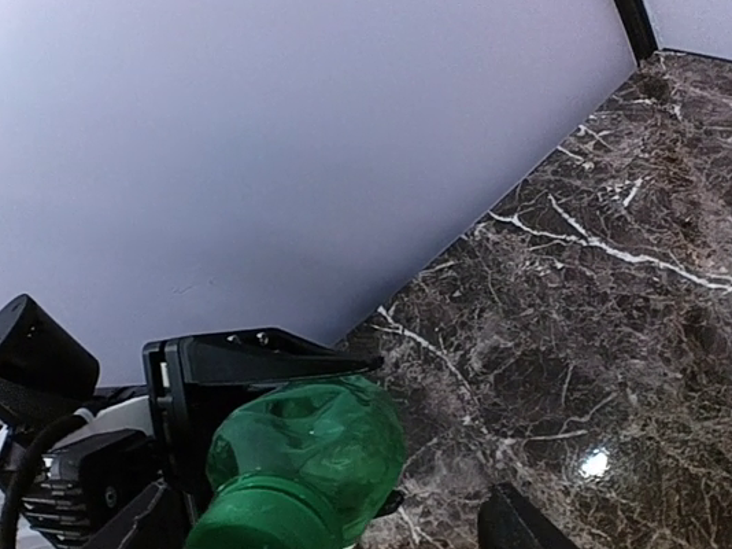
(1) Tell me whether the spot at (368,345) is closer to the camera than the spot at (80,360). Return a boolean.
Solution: False
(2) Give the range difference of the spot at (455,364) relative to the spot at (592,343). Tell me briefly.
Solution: Roughly 2.6 in farther from the camera.
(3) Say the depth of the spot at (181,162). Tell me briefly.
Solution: Approximately 16.4 in.
